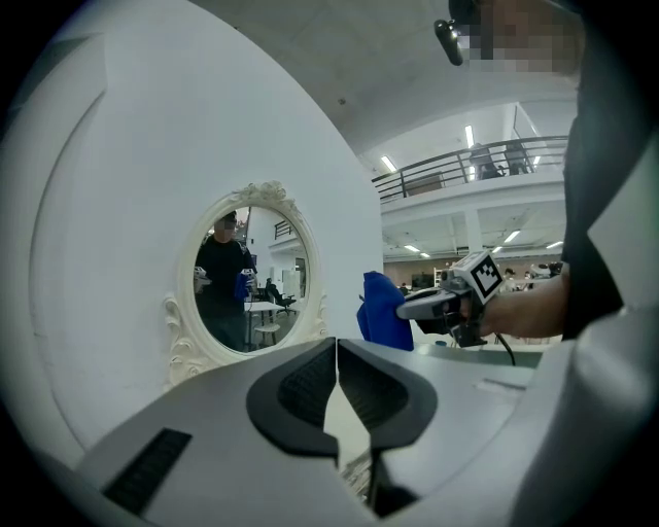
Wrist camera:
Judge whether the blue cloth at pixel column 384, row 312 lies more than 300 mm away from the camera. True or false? false
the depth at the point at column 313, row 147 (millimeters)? About 790 mm.
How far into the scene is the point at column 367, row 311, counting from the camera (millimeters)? 251 mm, roughly.
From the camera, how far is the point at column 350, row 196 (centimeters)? 103.6 cm, roughly.
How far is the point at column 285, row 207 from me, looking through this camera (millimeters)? I'd say 607 mm.
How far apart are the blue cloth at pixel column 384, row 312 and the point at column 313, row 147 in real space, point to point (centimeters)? Around 95.8 cm, point to point.
